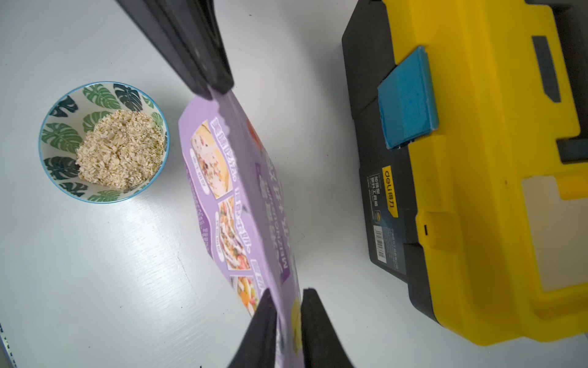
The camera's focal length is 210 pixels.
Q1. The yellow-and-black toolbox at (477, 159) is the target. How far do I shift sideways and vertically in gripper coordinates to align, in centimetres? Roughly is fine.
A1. 13 centimetres to the right, 4 centimetres up

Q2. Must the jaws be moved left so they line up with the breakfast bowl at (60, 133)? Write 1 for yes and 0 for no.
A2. 1

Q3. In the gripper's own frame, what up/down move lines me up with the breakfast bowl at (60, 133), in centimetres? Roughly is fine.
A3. 3 centimetres up

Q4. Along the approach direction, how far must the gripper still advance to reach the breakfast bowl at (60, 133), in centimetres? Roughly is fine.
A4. 15 centimetres

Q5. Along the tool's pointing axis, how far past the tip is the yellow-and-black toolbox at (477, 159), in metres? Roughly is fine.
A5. 0.07 metres

